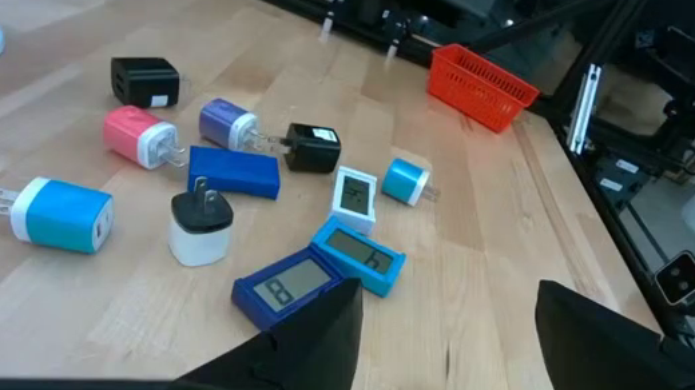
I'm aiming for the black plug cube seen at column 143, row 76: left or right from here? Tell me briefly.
Left!
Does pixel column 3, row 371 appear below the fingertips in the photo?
Yes.
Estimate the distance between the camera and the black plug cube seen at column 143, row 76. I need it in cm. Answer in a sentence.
It's about 33.5 centimetres away.
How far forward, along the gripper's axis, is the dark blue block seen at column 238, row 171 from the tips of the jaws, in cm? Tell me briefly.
Looks like 21.1 centimetres.
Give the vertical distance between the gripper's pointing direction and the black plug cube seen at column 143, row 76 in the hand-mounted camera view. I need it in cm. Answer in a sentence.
Move 4.8 centimetres up.
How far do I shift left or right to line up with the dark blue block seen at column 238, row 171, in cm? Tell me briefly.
Best guess: 13.4 centimetres to the left.
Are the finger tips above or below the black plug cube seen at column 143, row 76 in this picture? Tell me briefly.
The finger tips appear below the black plug cube seen at column 143, row 76 in the picture.
